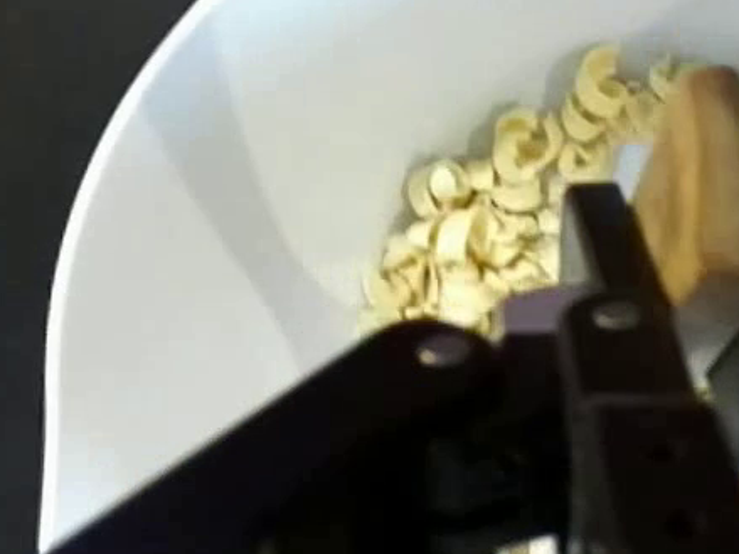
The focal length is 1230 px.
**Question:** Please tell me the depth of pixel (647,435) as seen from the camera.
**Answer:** around 9.8 centimetres

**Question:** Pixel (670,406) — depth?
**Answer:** around 10.2 centimetres

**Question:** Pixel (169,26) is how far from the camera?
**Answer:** around 46.6 centimetres

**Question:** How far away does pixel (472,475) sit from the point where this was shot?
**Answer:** around 12.1 centimetres

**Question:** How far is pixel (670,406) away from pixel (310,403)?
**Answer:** around 3.2 centimetres

